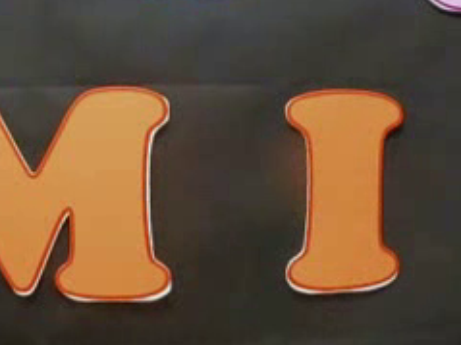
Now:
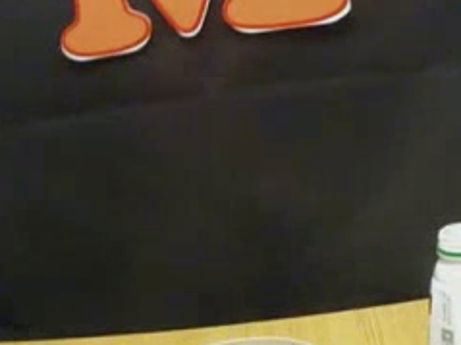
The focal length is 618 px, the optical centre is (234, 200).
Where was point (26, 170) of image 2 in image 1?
out of view
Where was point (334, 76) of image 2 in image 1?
[150, 344]
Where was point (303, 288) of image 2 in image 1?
out of view
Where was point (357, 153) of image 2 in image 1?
out of view
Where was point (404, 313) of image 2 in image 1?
out of view
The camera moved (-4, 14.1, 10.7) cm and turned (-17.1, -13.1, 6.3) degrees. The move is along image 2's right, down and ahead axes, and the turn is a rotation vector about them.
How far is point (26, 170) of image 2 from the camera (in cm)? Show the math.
Match in image 1: out of view, so can't triangulate
Depth by eye ≈ 83.6 cm
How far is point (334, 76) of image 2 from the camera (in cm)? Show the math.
Match in image 1: (150, 344)
Lens distortion: too large to triangulate
Depth by eye ≈ 76.6 cm
